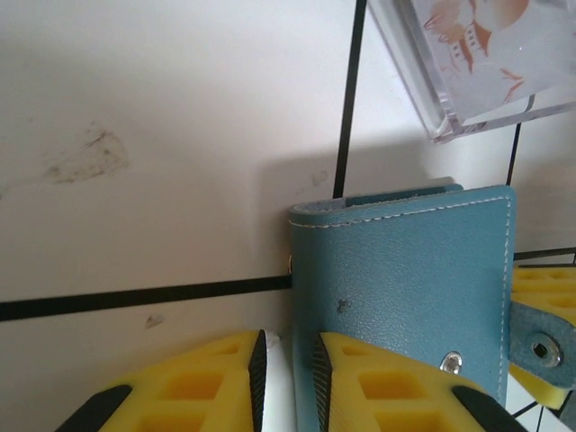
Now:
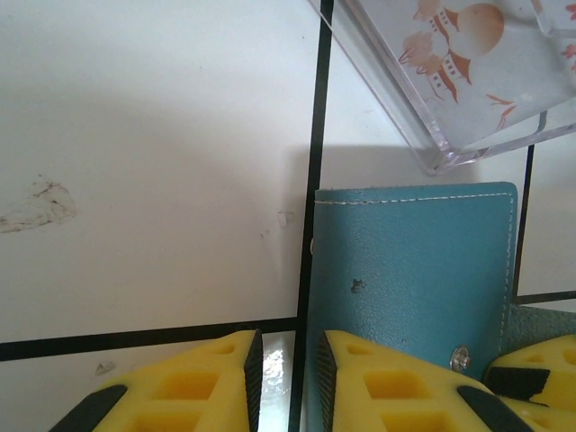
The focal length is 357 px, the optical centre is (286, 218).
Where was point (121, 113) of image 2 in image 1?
[172, 61]
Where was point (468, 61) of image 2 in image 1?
[489, 33]
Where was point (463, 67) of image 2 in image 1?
[484, 38]
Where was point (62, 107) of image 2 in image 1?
[115, 50]
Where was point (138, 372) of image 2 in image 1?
on the gripper
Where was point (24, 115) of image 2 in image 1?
[77, 56]
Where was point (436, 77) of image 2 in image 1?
[457, 47]
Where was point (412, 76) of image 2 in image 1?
[434, 42]
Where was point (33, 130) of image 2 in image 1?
[86, 73]
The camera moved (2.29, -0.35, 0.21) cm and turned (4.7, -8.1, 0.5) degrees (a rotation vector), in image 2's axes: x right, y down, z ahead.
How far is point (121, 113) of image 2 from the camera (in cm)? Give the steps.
Same point in image 1: (172, 61)
Lens distortion: small
Corrected for the turn = (172, 61) rotated by (-4.7, 8.1, -0.5) degrees = (227, 100)
Parallax in x = 227 − 121 = 106 px
Pixels from centre = 227 − 286 = -59 px
Depth = (focal length × move right − pixels from centre × move ahead) / parallax = (357 × 2.29 − (-59) × 0.21) / 106 = (817.53 − (-12.39)) / 106 = 829.92 / 106 = 7.8 cm
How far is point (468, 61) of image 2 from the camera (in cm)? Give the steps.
Same point in image 1: (489, 33)
Lens distortion: small
Corrected for the turn = (489, 33) rotated by (-4.7, 8.1, -0.5) degrees = (550, 51)
Parallax in x = 550 − 468 = 82 px
Pixels from centre = 550 − 286 = 264 px
Depth = (focal length × move right − pixels from centre × move ahead) / parallax = (357 × 2.29 − 264 × 0.21) / 82 = (817.53 − 55.44) / 82 = 762.09 / 82 = 9.3 cm
